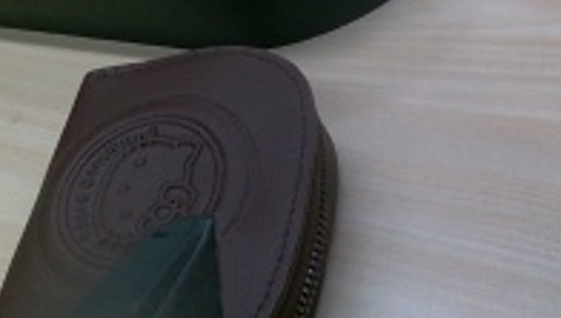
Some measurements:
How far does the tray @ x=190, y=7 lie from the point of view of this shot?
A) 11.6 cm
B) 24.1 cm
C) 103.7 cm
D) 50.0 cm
B) 24.1 cm
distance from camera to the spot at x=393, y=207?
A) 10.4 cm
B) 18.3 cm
B) 18.3 cm
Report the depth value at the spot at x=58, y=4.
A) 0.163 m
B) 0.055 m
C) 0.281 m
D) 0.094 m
C) 0.281 m
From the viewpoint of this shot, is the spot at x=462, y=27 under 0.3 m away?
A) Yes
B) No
A) Yes
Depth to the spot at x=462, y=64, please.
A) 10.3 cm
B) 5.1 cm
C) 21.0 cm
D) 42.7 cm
C) 21.0 cm
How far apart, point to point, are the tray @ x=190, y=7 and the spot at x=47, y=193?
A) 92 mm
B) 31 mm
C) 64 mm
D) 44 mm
A) 92 mm
